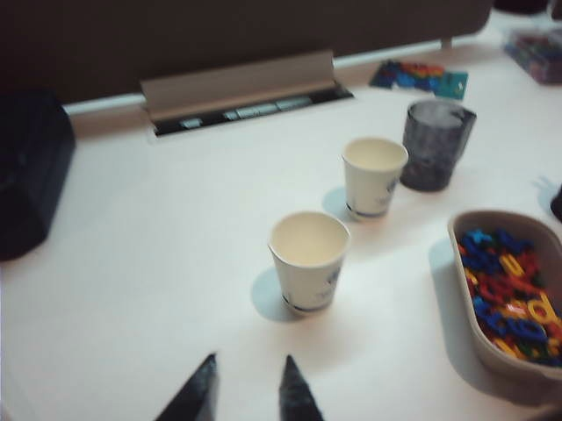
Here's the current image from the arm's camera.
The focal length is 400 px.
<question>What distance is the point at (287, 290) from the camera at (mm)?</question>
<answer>Approximately 378 mm.</answer>
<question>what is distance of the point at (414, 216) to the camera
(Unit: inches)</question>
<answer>Approximately 20.0 in.</answer>
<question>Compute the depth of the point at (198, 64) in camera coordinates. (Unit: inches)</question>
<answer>Approximately 29.2 in.</answer>
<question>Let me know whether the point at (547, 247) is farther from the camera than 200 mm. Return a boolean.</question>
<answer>True</answer>
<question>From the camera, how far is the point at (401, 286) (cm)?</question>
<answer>Approximately 42.7 cm.</answer>
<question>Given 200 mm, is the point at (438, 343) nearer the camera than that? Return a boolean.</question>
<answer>False</answer>
